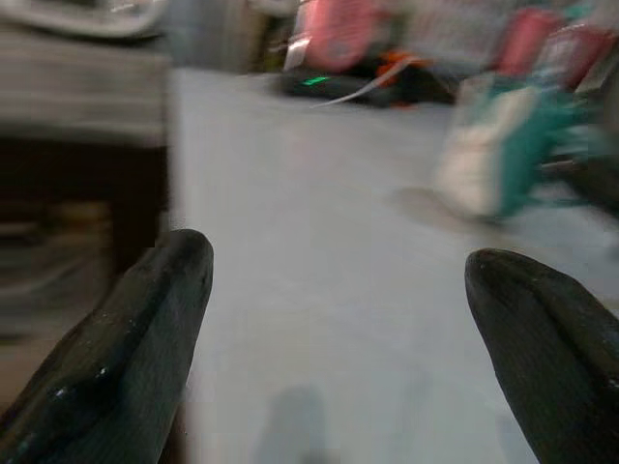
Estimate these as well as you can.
### What distance is the spot at column 122, row 321 from the camera at? Tell me briefly.
6 cm, roughly.

### Compute the depth of the spot at column 524, row 386 in camera coordinates. Tell me briefly.
It's roughly 8 cm from the lens.

### Distance from camera to the spot at column 481, row 111: does it exceed 20 cm?
yes

### Could you estimate how far the spot at column 230, row 374 is from the camera? Tell me briefly.
Roughly 15 cm from the viewpoint.

### Which is the far one, the spot at column 555, row 388 or the spot at column 364, row 176? Tell me briefly.
The spot at column 364, row 176 is the more distant one.

### From this vantage point, how far off is the spot at column 17, row 242? Tell me briefly.
Around 86 cm.

